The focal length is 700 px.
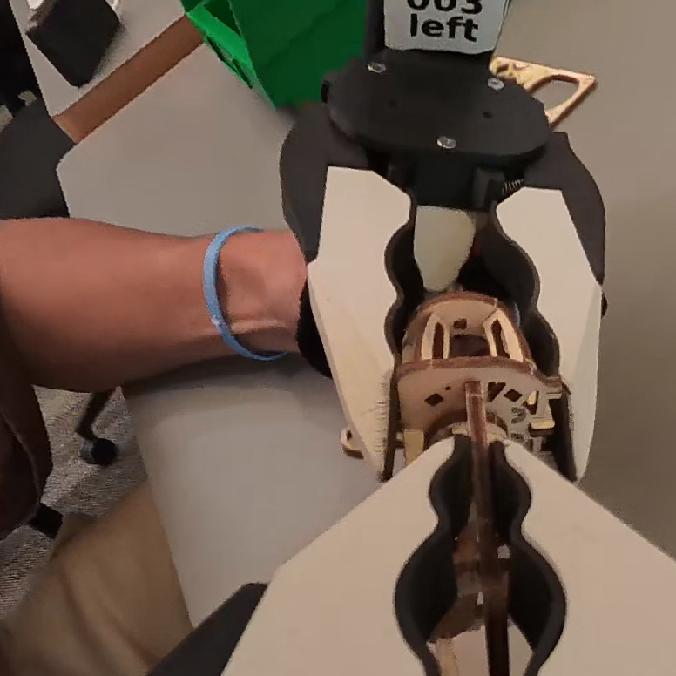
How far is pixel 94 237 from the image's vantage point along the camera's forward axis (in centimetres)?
44.4

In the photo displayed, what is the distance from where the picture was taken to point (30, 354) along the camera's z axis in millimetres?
466

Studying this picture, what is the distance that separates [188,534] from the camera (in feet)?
1.171

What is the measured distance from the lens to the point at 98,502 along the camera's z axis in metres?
1.568

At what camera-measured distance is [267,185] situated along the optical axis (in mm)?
555

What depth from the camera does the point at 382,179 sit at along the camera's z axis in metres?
0.230

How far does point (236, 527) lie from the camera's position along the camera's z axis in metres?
0.341
